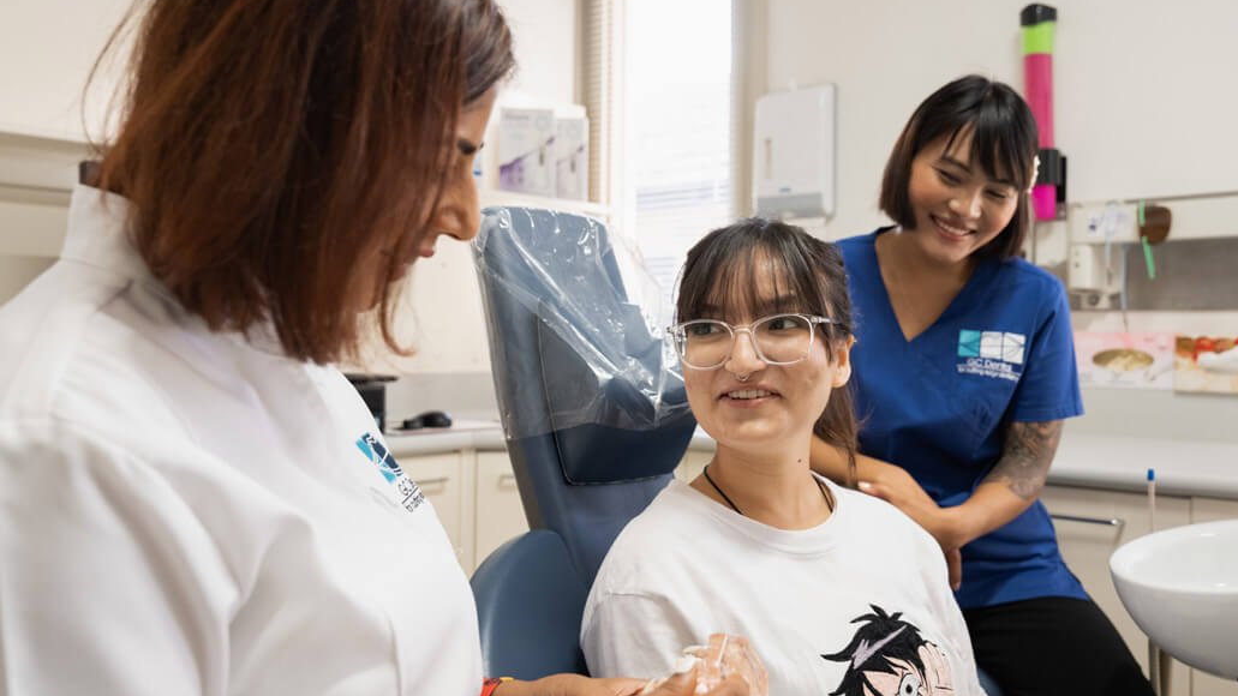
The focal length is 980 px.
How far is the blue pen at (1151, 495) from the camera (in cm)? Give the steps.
Edge pixels: (1151, 467), (1151, 531)
True size across the line of sight ≈ 11.0 cm
Size in the image = 531 − 467 = 64 px
Distance from the camera = focal length × true size ÷ size in the image = 980 × 11.0 ÷ 64 = 168.4 cm
